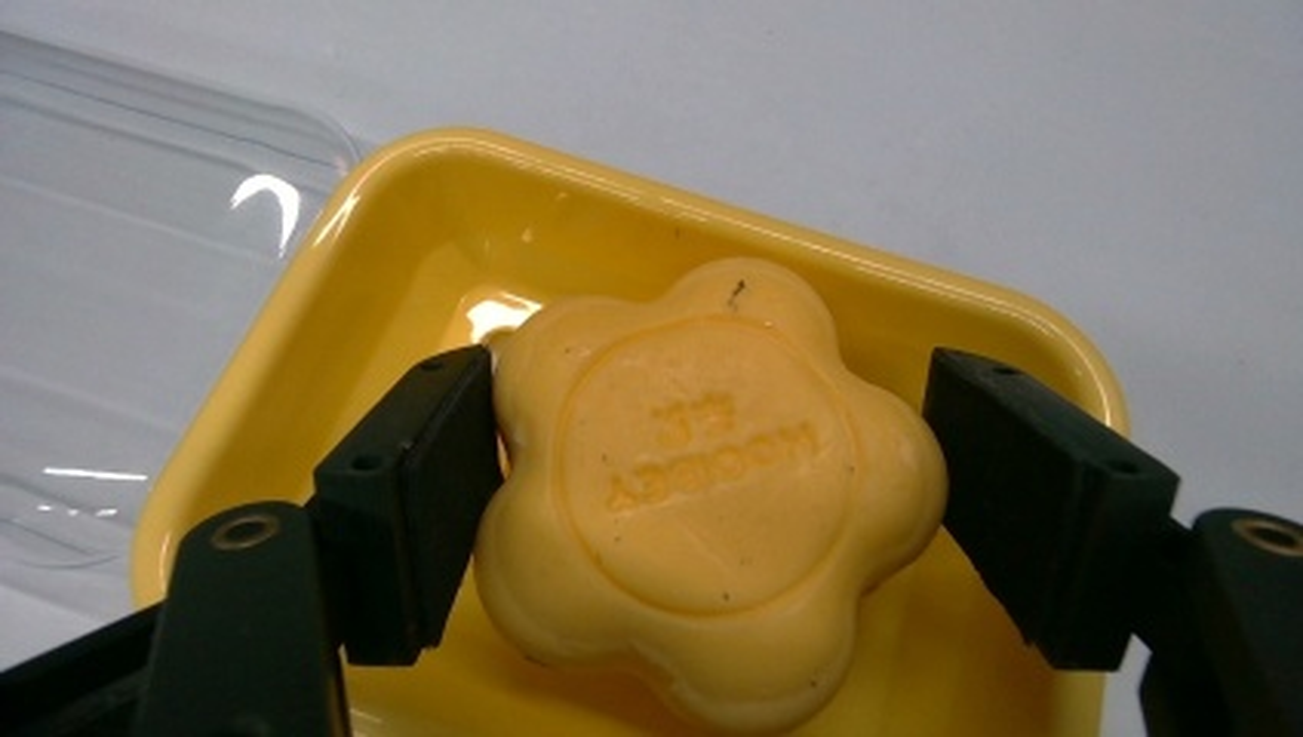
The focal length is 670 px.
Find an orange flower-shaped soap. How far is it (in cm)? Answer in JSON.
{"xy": [720, 499], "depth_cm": 7.4}
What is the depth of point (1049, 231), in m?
0.15
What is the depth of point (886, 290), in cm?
10.7
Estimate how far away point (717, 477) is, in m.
0.08
